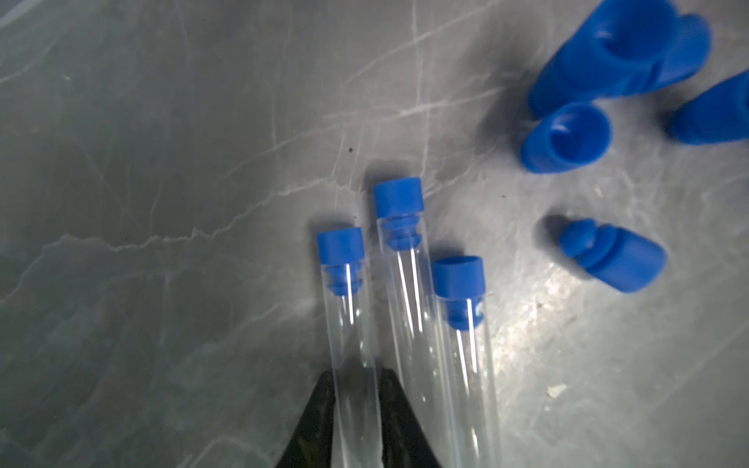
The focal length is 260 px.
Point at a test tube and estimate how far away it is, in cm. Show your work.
Pixel: (339, 244)
Endpoints: (330, 351), (374, 347)
Apparent size = √((374 - 330)² + (351 - 347)²) = 44 px
Real size ≈ 1.6 cm
Distance = focal length · real size / apparent size = 260 · 1.6 / 44 = 9.5 cm
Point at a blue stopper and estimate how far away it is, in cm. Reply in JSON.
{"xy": [614, 254], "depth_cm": 7.2}
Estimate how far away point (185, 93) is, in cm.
10.1
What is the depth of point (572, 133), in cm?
7.1
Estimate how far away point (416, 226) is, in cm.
8.7
